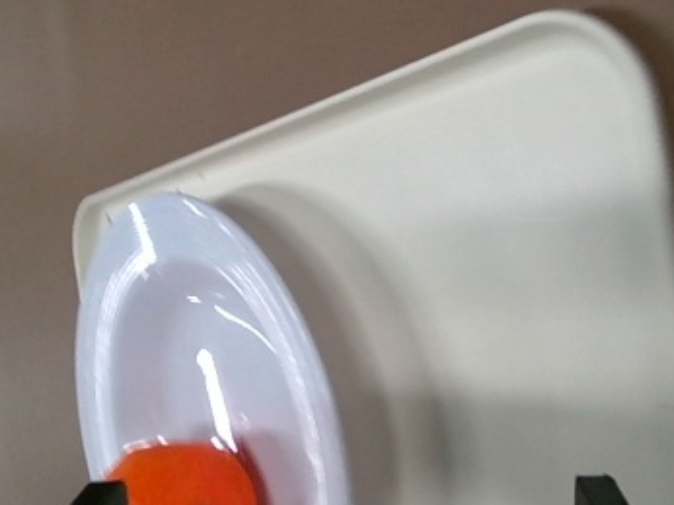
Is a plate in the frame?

yes

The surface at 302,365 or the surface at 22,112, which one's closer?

the surface at 302,365

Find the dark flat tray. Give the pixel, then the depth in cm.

I don't see any dark flat tray in this image.

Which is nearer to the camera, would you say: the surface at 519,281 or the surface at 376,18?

the surface at 519,281

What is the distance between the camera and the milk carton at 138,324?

I can't see the milk carton here.

